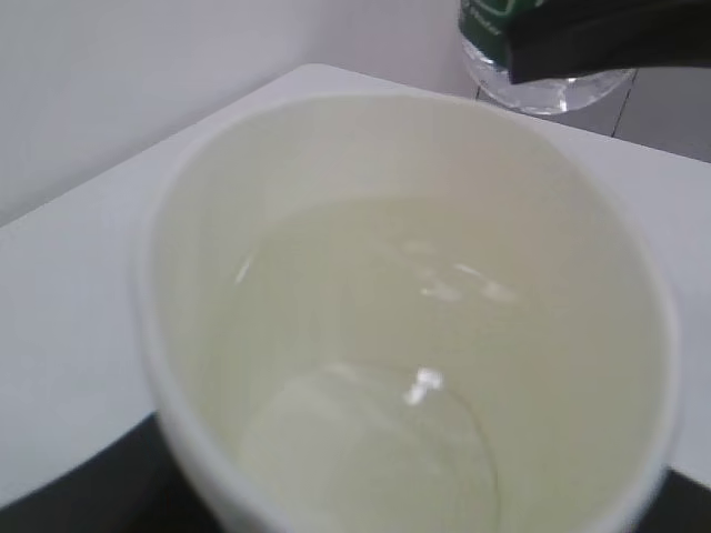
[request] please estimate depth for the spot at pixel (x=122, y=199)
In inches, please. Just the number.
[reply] 18.9
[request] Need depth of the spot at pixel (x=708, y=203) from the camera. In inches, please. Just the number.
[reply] 20.8
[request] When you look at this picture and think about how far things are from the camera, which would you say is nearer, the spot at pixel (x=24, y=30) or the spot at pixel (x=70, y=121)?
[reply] spot at pixel (x=24, y=30)
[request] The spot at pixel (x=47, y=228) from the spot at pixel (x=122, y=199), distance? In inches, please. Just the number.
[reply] 2.5
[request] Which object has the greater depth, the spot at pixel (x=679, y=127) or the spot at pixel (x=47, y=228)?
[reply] spot at pixel (x=679, y=127)
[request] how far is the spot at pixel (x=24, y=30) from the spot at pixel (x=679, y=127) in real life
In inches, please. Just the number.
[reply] 57.7
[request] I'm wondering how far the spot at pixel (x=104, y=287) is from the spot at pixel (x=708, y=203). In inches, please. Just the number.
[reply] 21.2
